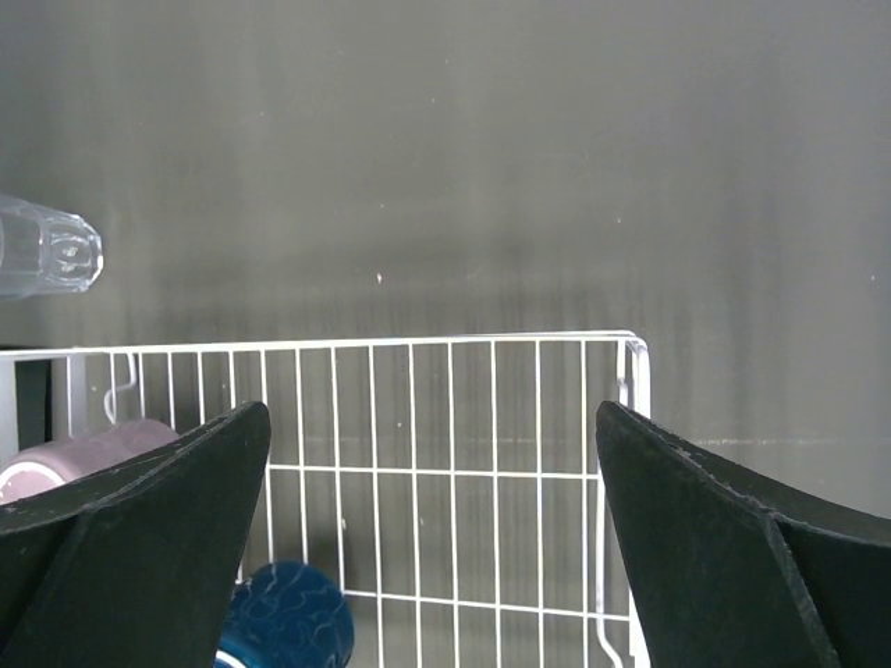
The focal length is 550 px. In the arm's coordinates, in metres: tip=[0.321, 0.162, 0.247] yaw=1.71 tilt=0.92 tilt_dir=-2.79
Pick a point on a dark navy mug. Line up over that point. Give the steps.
Dark navy mug: at (288, 619)
Going straight down, the gripper lands at: (525, 374)
Gap right in the picture ≈ -0.129 m
Gap up in the picture ≈ -0.144 m
Picture right, in the arm's axes = (cos(yaw), sin(yaw)) = (cos(1.71), sin(1.71)) = (-0.139, 0.990)
Picture up, in the arm's axes = (-sin(yaw), cos(yaw)) = (-0.990, -0.139)
Move = gap right × picture right + gap up × picture up = -0.129 × (-0.139, 0.990) + (-0.144) × (-0.990, -0.139) = (0.160, -0.108) m
Goal = tip + move = (0.321, 0.162) + (0.160, -0.108) = (0.481, 0.054) m
Distance to move = √(0.160² + (-0.108)²) = 0.193 m
Lined up before moving (within 0.02 m)? 0.193 ≥ 0.02, so no
